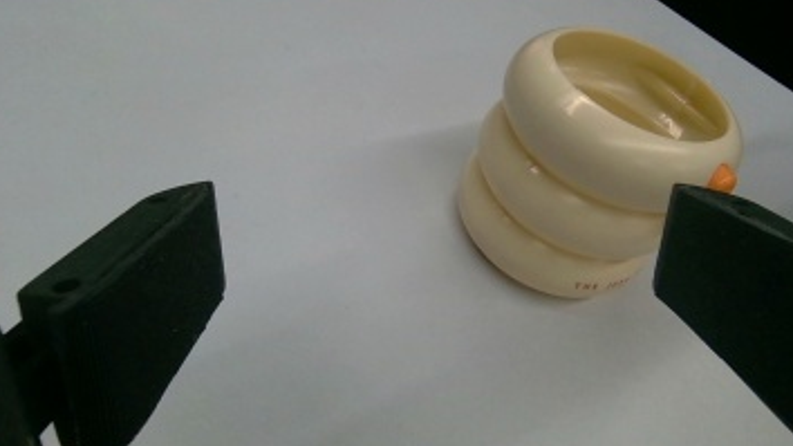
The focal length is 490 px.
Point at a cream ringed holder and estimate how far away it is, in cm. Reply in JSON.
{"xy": [603, 178], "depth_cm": 18.0}
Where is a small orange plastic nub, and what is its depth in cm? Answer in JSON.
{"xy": [724, 173], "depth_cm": 17.9}
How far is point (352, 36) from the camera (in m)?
0.359
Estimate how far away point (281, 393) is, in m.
0.180
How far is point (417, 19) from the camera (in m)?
0.402
